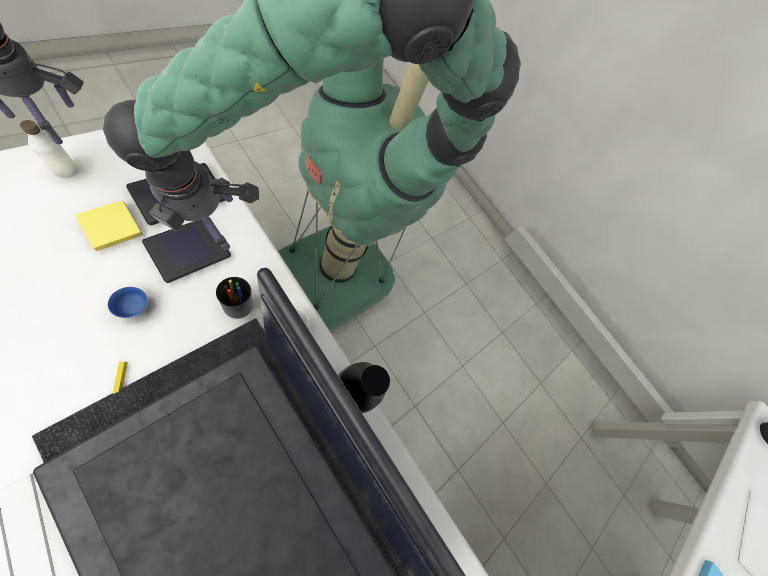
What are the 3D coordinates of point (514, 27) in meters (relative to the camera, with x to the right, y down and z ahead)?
(0.631, -1.259, 1.573)

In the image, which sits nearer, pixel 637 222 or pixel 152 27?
pixel 637 222

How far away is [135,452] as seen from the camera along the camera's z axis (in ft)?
2.021

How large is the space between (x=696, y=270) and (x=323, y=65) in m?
1.865

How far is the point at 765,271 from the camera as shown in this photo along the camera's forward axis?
128.2 centimetres

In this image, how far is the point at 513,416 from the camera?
67.88 inches

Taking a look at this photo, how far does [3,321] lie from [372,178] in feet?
2.665

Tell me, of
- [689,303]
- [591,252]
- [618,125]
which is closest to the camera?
[618,125]

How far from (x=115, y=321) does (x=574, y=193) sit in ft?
6.440

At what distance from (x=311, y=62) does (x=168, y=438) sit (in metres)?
0.706

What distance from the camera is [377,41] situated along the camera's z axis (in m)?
0.278

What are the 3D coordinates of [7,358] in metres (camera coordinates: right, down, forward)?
(-0.739, 0.138, 0.638)

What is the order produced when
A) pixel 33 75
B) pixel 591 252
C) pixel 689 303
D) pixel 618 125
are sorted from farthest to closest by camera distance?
pixel 591 252 > pixel 689 303 > pixel 618 125 > pixel 33 75

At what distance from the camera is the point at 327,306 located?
1.445m

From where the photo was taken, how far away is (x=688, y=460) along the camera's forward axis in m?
1.888

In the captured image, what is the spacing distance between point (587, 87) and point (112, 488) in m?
2.075

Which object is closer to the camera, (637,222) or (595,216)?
(637,222)

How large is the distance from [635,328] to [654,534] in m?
1.074

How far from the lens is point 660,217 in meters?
1.468

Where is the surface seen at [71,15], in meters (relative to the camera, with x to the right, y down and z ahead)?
(-1.565, -1.364, 1.629)

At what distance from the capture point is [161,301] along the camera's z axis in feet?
2.478

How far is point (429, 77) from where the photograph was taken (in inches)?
14.27

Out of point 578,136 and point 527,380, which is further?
point 527,380
